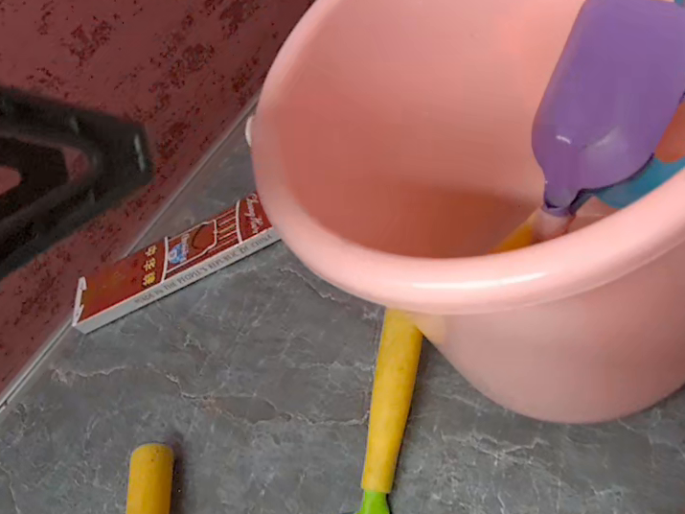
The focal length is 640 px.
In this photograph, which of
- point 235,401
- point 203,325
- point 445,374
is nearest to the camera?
point 445,374

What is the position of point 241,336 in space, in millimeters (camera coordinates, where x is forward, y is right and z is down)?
(483, -67, 53)

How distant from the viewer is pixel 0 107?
0.157 metres

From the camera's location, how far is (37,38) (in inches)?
23.05

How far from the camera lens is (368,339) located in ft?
1.396

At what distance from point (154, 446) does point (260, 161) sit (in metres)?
0.242

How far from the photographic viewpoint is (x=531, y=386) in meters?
0.274

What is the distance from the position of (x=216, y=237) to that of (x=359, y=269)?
1.101ft

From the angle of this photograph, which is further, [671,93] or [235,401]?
[235,401]

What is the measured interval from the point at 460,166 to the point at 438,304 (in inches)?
7.47

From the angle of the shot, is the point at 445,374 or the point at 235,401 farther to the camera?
the point at 235,401

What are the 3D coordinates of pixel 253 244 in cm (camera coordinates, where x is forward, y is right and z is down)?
(51.4, -6.3, -0.9)

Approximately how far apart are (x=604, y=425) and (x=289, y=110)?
0.215 meters

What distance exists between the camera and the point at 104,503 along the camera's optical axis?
459 millimetres

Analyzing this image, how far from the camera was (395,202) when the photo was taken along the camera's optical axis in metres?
0.325

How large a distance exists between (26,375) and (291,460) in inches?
12.28

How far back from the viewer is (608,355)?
0.244 meters

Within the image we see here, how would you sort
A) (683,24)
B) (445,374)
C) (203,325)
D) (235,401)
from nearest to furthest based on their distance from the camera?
(683,24) < (445,374) < (235,401) < (203,325)

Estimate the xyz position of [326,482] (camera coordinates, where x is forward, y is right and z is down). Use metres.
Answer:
(0.385, -0.006, 0.123)

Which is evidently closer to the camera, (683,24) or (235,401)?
(683,24)

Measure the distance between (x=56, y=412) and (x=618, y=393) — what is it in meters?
0.424

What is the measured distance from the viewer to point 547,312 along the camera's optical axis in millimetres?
215

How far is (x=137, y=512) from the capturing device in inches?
15.95
